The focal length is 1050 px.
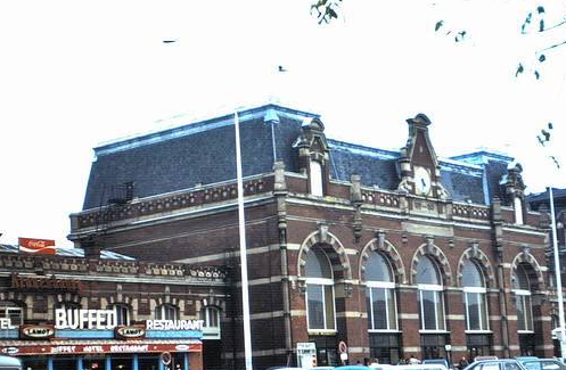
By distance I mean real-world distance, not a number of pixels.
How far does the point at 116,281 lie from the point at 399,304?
60.7 feet

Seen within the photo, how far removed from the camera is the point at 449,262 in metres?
65.8

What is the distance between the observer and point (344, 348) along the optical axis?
53.1 metres

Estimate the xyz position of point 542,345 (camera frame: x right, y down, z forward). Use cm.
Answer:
(1827, 1130, 7362)

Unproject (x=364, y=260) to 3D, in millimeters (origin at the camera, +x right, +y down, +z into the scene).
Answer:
(4692, 4298, 60011)

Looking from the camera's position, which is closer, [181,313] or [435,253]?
[181,313]

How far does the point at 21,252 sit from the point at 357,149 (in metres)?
23.6

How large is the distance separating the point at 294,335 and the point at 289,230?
553 cm

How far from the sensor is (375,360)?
59.0 m

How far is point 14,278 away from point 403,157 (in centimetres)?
2767

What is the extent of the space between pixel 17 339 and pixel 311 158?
20338 mm

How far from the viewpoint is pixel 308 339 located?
184ft

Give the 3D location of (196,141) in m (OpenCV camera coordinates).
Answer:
(-5.07, -2.54, 61.69)

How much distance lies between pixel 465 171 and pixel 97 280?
31.4m

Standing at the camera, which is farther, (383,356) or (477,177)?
(477,177)

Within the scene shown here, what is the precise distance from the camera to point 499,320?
68.8 metres

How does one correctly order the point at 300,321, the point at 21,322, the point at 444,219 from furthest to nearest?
the point at 444,219
the point at 300,321
the point at 21,322

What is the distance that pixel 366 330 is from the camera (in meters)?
59.1

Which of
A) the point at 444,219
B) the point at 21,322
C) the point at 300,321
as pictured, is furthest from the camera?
the point at 444,219

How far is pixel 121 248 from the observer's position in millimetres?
62662

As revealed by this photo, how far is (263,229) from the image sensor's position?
56.5 metres

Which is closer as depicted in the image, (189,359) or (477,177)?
(189,359)

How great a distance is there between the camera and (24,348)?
4545cm
